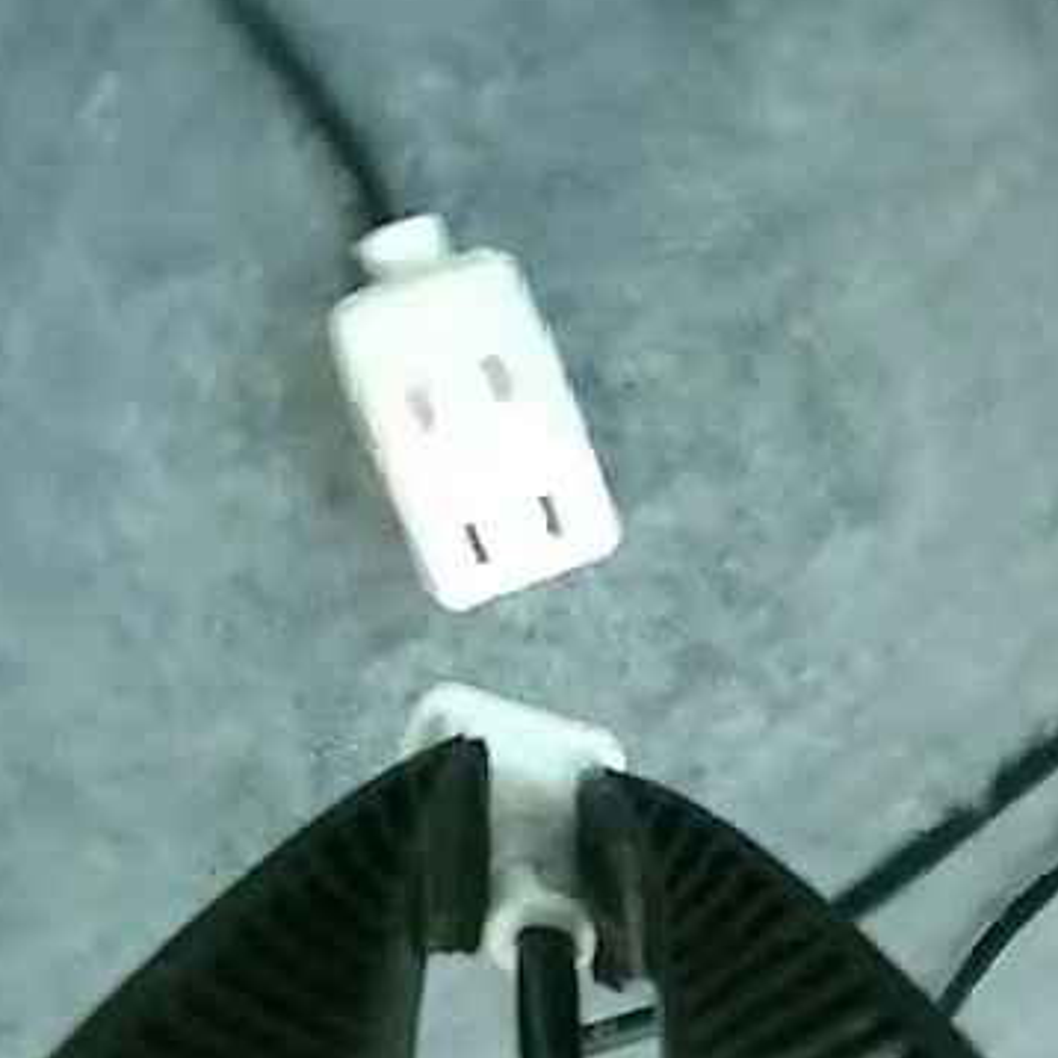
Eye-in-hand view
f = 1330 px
Operator: If a sensor reports each object's distance from the lens in meters, which reading would be lower, the white two-prong plug or the white outlet socket?
Robot: The white two-prong plug
Operator: If a radar at the camera scanned the scene, which of the white two-prong plug or the white outlet socket would give the longer echo delay?
Robot: The white outlet socket
